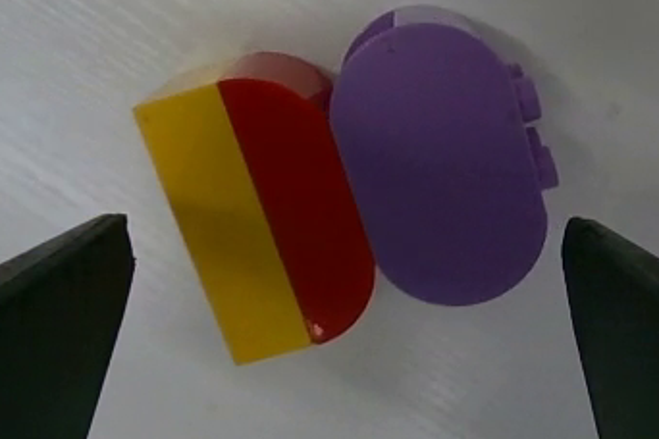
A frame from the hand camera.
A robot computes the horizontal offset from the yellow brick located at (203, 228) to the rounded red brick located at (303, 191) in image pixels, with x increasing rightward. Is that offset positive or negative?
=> positive
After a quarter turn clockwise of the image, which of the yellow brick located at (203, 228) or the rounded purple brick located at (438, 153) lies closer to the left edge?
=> the yellow brick
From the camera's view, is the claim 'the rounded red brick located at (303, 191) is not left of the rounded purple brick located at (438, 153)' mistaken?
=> yes
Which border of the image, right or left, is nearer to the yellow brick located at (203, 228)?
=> left
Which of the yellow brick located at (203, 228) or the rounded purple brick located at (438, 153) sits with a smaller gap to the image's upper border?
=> the rounded purple brick
